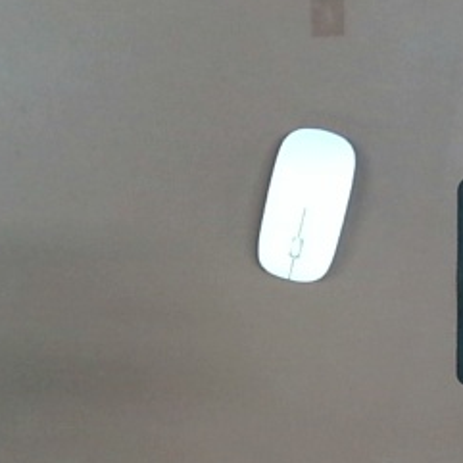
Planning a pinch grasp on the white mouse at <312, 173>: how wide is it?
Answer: ~58 millimetres.
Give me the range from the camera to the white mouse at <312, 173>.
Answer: ~546 millimetres.
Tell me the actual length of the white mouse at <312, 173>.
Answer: ~112 millimetres.
